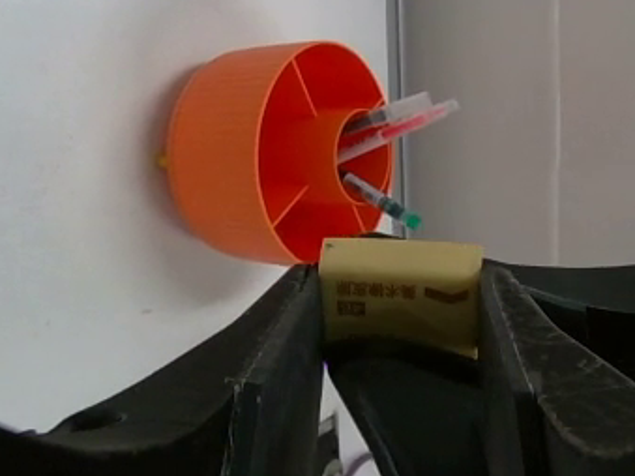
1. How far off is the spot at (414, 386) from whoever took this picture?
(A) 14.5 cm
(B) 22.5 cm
(A) 14.5 cm
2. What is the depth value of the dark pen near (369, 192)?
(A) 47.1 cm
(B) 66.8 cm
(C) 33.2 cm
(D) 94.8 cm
(A) 47.1 cm
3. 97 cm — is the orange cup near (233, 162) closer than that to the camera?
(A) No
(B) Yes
(B) Yes
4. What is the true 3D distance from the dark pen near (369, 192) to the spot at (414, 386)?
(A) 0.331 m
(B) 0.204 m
(A) 0.331 m
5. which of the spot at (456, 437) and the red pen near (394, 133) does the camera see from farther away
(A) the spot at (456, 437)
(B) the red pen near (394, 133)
(B) the red pen near (394, 133)
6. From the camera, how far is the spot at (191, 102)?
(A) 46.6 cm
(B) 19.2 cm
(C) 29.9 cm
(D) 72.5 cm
(A) 46.6 cm
